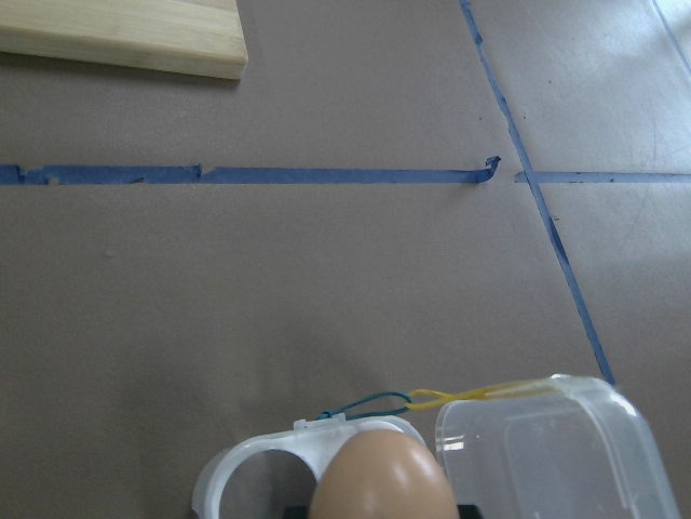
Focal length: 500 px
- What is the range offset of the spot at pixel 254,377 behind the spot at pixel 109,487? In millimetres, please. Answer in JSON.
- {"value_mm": 43}
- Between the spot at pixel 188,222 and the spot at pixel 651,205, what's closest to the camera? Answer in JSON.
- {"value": "spot at pixel 188,222"}
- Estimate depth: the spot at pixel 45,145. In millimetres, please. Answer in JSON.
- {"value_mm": 235}
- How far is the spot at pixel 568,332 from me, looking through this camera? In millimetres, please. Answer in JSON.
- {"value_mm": 364}
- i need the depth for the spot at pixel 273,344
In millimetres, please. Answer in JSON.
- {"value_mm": 254}
